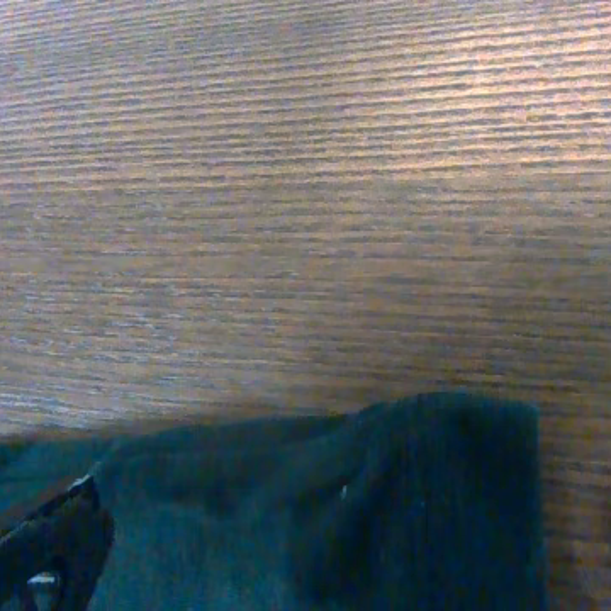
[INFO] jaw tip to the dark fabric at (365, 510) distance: 16 mm
